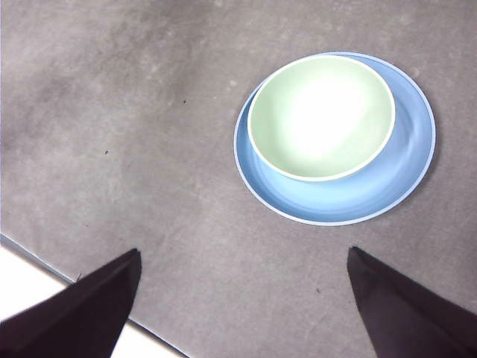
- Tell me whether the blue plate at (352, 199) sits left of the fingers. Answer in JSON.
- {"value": false}
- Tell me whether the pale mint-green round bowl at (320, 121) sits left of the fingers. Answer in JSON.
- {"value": false}
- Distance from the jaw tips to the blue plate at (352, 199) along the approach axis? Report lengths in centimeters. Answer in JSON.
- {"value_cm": 20.0}
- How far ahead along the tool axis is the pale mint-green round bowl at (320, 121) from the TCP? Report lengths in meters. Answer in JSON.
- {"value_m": 0.270}
